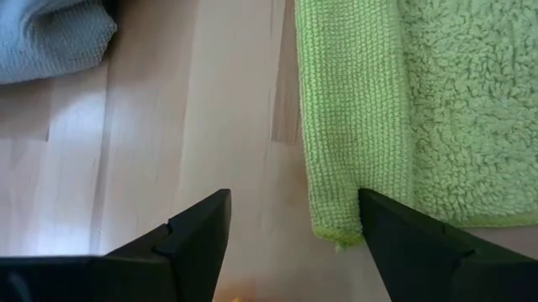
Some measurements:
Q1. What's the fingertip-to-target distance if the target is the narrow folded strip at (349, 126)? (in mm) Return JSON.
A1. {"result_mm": 36}

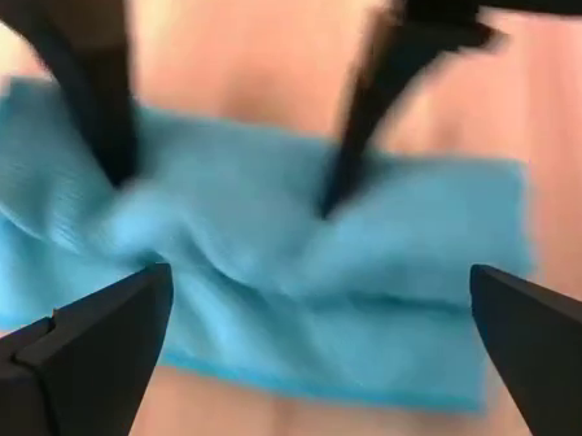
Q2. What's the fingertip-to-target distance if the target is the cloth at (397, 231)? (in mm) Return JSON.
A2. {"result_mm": 37}

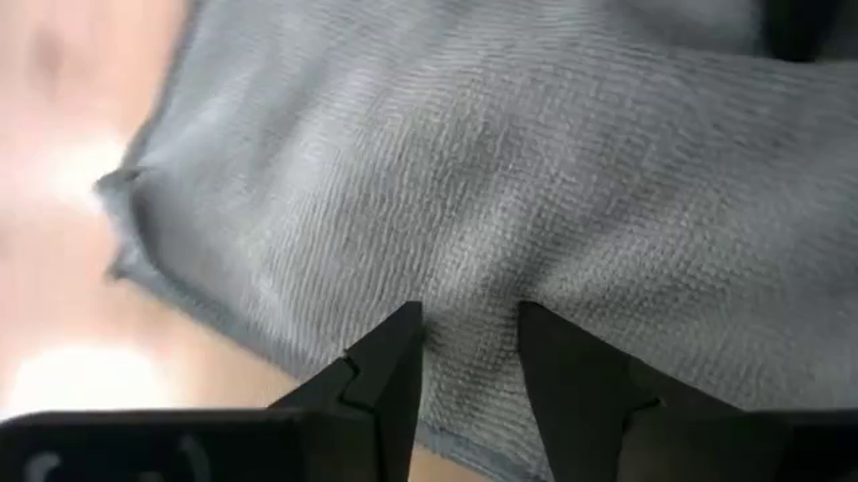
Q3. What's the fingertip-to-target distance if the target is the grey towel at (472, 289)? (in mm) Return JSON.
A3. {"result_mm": 12}

